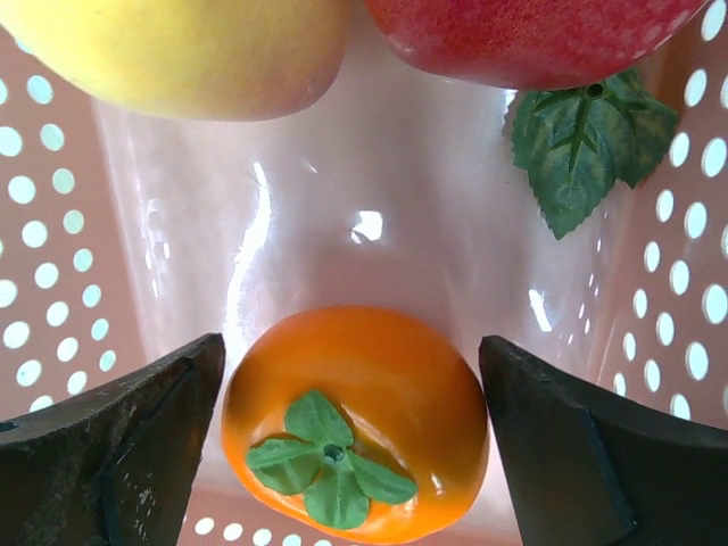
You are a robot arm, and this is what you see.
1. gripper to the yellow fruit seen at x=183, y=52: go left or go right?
left
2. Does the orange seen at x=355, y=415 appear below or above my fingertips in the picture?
below
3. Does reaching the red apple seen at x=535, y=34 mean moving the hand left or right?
right
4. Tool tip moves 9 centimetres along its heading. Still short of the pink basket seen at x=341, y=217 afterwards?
no
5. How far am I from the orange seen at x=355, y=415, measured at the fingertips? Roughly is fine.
4 centimetres
